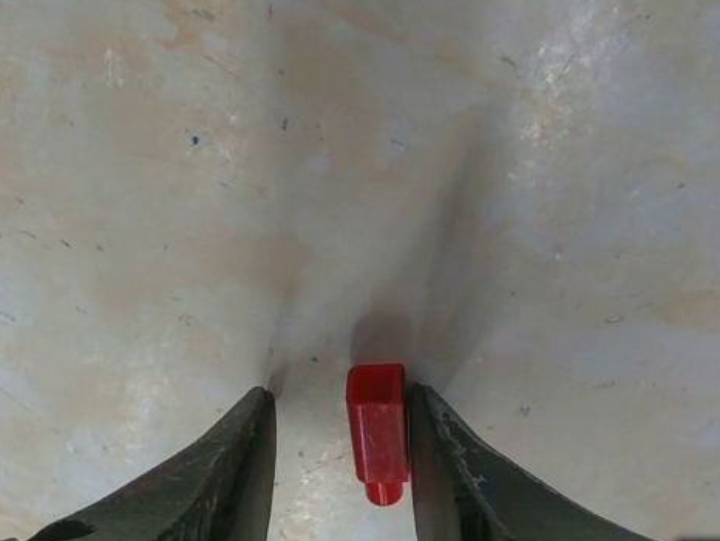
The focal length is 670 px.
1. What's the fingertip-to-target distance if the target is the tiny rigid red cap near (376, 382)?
1.1 cm
